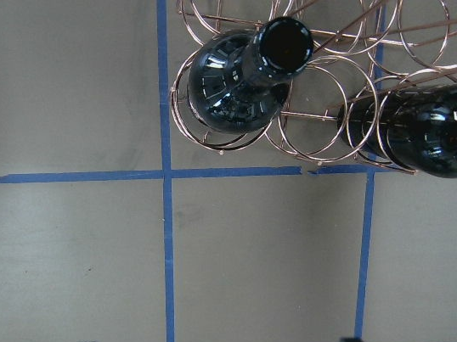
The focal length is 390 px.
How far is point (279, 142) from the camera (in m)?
0.44
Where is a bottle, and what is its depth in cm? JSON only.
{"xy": [242, 70], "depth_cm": 22.2}
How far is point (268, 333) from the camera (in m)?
0.49
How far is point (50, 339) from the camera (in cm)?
47.2
